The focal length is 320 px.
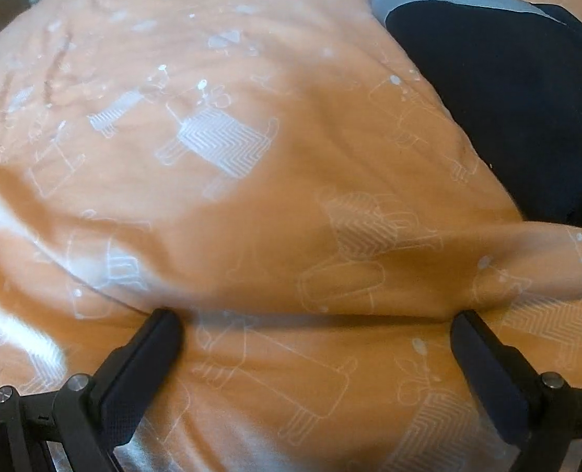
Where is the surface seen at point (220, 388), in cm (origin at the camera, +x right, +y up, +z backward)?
(-2.5, -5.2, -10.1)

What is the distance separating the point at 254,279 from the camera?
0.359 ft

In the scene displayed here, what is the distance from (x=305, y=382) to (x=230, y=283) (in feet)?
0.138

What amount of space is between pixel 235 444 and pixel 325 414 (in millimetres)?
32

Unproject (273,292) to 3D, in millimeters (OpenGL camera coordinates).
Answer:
(-6, -19, -109)

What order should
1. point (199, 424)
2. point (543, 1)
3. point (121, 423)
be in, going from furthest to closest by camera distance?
point (543, 1), point (199, 424), point (121, 423)

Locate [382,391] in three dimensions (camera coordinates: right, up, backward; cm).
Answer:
(3.0, -5.3, -9.8)

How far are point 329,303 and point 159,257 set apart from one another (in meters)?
0.064

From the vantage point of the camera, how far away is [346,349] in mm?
108

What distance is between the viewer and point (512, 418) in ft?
0.199

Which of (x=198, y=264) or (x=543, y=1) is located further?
(x=543, y=1)

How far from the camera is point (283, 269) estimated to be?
0.361 feet

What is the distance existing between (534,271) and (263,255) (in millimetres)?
103

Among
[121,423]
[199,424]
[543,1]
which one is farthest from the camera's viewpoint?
[543,1]

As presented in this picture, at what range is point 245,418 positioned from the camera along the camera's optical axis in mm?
95

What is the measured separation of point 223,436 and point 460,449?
81 millimetres

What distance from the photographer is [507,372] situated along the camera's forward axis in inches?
2.69

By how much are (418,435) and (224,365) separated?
0.234 feet

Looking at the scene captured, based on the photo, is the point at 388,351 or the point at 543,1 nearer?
the point at 388,351

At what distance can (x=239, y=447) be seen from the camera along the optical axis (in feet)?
0.296

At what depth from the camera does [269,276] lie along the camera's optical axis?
0.110 meters

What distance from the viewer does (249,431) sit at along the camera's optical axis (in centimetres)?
9.3

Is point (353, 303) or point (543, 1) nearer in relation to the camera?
point (353, 303)
